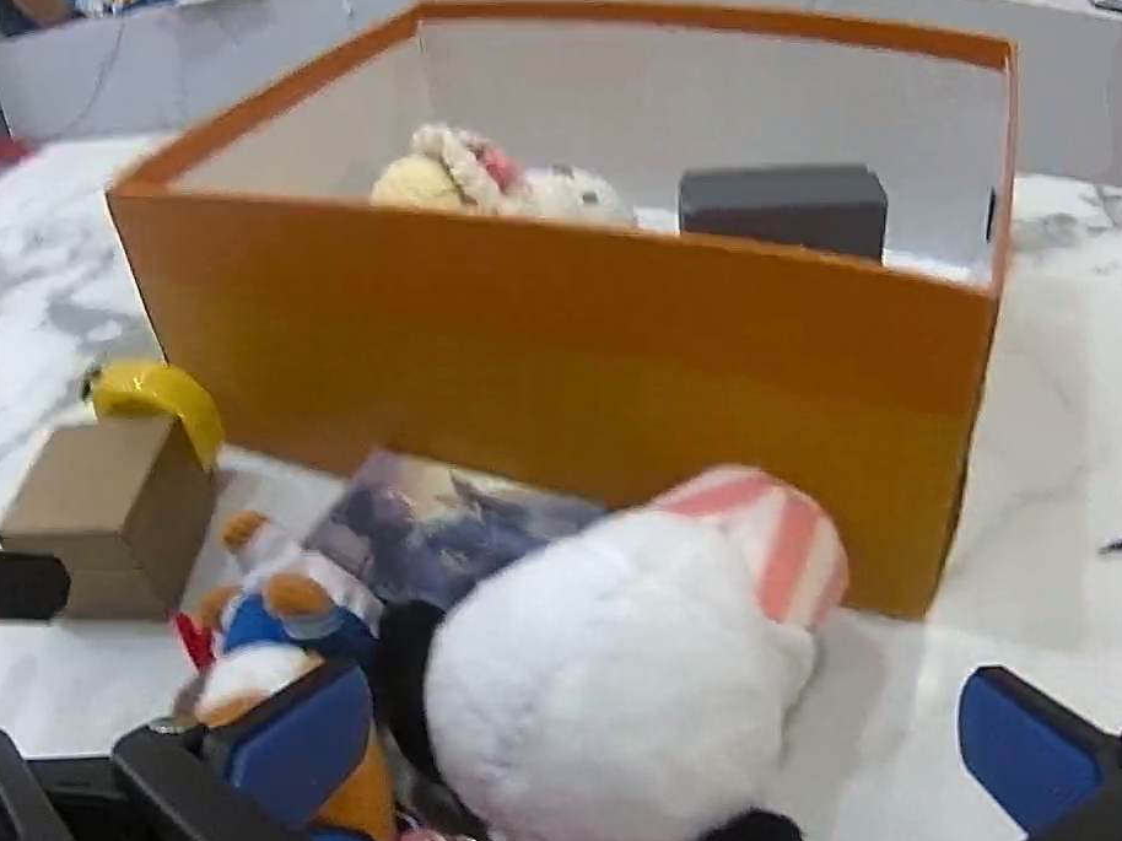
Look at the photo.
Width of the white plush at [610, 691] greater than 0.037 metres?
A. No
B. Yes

B

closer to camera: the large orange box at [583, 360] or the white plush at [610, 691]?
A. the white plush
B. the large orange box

A

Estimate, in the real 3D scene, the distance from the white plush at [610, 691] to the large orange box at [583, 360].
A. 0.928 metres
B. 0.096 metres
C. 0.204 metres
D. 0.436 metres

B

